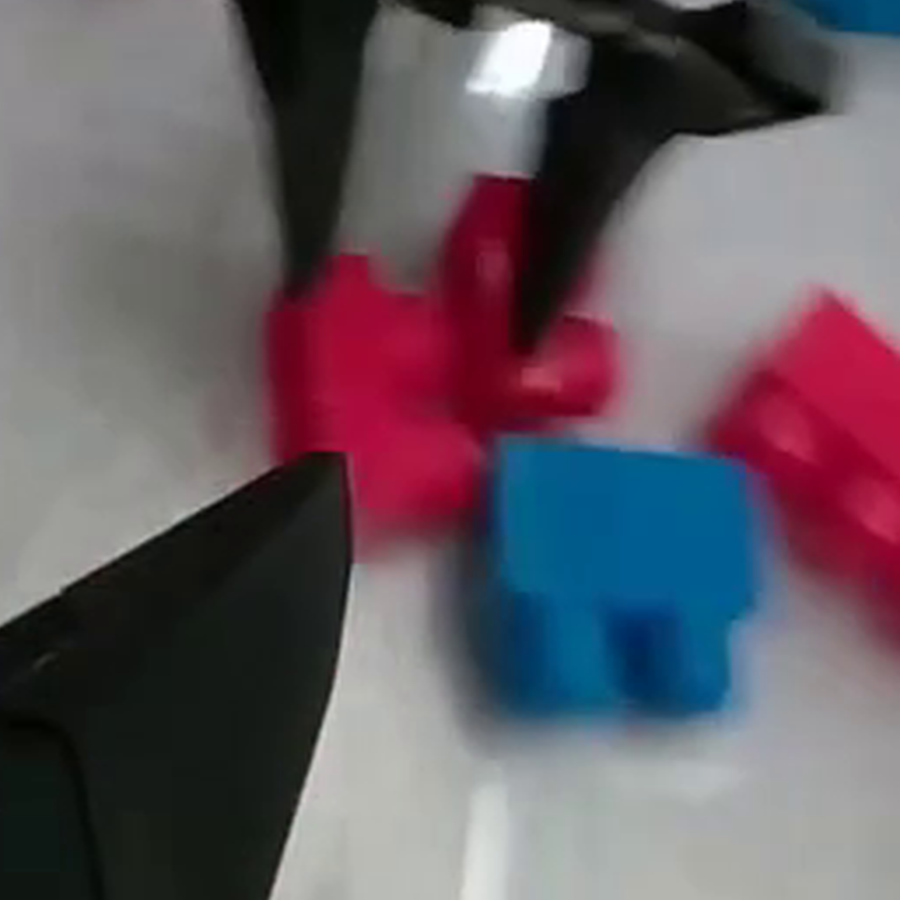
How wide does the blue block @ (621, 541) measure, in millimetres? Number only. 65
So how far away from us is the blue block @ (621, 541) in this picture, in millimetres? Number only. 263
